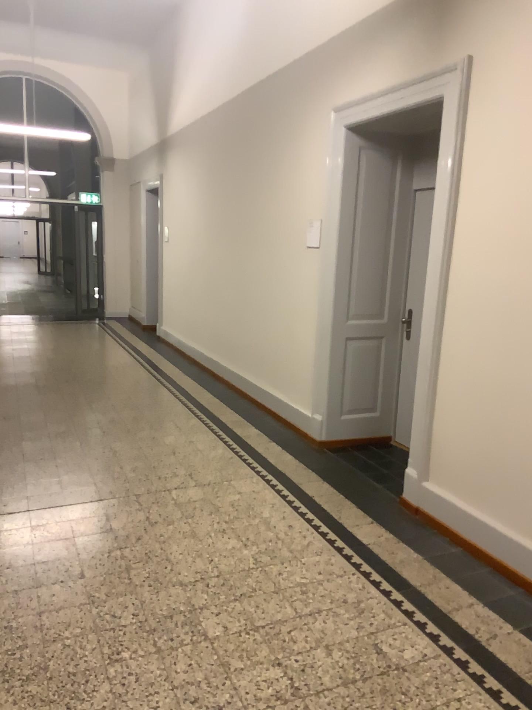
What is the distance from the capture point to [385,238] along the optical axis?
14.5 feet

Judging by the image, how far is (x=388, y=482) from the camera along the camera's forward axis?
3.88m

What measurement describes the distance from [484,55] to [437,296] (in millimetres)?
1223

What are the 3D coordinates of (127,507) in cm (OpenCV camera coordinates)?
(-79, 92, 336)

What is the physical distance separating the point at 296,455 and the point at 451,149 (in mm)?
2321

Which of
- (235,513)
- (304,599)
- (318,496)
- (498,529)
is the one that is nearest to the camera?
(304,599)

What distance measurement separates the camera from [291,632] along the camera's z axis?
7.71 feet

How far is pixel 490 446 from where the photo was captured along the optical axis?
9.72 ft

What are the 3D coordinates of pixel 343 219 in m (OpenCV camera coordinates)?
(0.57, -0.93, 4.25)

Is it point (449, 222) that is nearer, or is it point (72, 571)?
point (72, 571)

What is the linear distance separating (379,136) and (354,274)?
1.00 m

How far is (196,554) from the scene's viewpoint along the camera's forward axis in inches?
114

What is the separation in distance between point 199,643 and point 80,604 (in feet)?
1.85

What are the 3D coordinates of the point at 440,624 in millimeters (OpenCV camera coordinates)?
(731, 1150, 2438)

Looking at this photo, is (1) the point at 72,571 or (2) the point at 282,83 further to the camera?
(2) the point at 282,83

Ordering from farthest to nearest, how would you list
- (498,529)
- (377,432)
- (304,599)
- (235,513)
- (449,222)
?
1. (377,432)
2. (235,513)
3. (449,222)
4. (498,529)
5. (304,599)

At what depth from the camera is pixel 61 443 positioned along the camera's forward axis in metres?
4.32

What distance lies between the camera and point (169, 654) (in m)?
2.20

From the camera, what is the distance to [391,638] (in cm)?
234

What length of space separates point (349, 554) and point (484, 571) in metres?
0.65

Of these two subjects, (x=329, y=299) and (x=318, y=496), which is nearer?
(x=318, y=496)

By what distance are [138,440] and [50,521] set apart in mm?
1321

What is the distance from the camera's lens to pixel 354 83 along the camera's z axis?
4008mm
